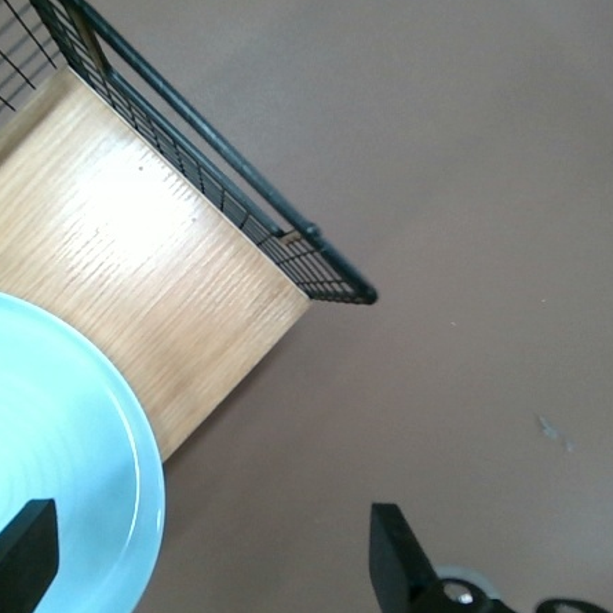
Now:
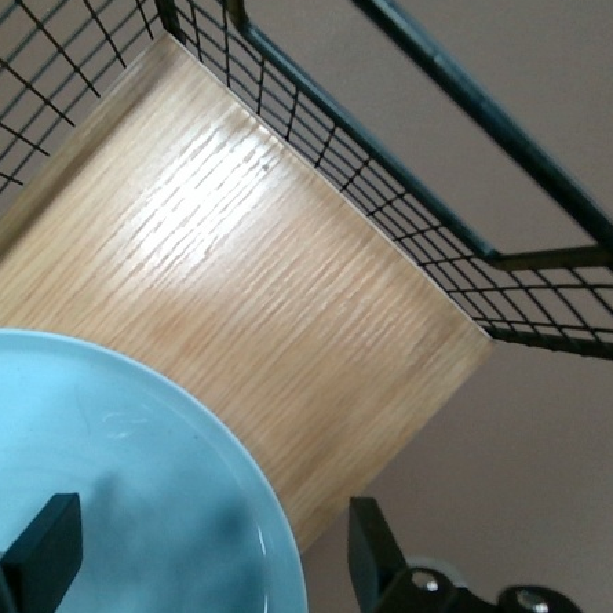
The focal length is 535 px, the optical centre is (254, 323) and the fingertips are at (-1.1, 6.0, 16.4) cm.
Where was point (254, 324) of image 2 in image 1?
[132, 285]
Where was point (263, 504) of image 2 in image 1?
[135, 415]
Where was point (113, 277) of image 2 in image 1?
[25, 247]
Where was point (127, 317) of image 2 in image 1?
[36, 278]
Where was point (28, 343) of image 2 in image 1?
out of view
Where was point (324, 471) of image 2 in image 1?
[184, 395]
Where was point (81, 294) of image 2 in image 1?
[1, 259]
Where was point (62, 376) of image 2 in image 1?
out of view
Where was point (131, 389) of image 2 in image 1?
[33, 328]
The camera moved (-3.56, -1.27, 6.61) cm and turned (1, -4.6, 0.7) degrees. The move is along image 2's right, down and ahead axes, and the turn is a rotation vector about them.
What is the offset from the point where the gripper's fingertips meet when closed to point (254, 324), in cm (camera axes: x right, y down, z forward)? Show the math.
Same point in image 1: (132, 285)
Lens distortion: small
Corrected for the turn = (132, 285) rotated by (-1, 4.6, -0.7) degrees = (176, 296)
Shift in x = 176 − 254 = -78 px
Pixels from centre = 176 − 254 = -78 px
Depth = (focal length × move right − pixels from centre × move ahead) / shift = (535 × (-3.56) − (-78) × 6.61) / (-78) = (-1904.6 − (-515.58)) / (-78) = -1389.02 / (-78) = 17.8 cm
Right of the camera = (x − centre x) × depth / focal length = (254 − 254) × 17.8 / 535 = 0.0 cm
Down from the camera = (y − centre y) × depth / focal length = (324 − 323) × 17.8 / 535 = 0.0 cm
From the fingertips = (right, down, depth) − fingertips = (0.0, 0.0, 17.8) − (-1.1, 6.0, 16.4) = (1.1, -6.0, 1.4) cm
If I closed now, would that point be between the fingertips? no
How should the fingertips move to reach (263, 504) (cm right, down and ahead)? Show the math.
Same point in image 1: (135, 415)
Lens distortion: small
Corrected for the turn = (135, 415) rotated by (-1, 4.6, -0.7) degrees = (180, 424)
Shift in x = 180 − 263 = -83 px
Pixels from centre = 180 − 254 = -74 px
Depth = (focal length × move right − pixels from centre × move ahead) / shift = (535 × (-3.56) − (-74) × 6.61) / (-83) = (-1904.6 − (-489.14)) / (-83) = -1415.46 / (-83) = 17.1 cm
Right of the camera = (x − centre x) × depth / focal length = (263 − 254) × 17.1 / 535 = 0.3 cm
Down from the camera = (y − centre y) × depth / focal length = (504 − 323) × 17.1 / 535 = 5.8 cm
From the fingertips = (right, down, depth) − fingertips = (0.3, 5.8, 17.1) − (-1.1, 6.0, 16.4) = (1.4, -0.2, 0.7) cm
If I closed now, would that point be between the fingertips? maybe
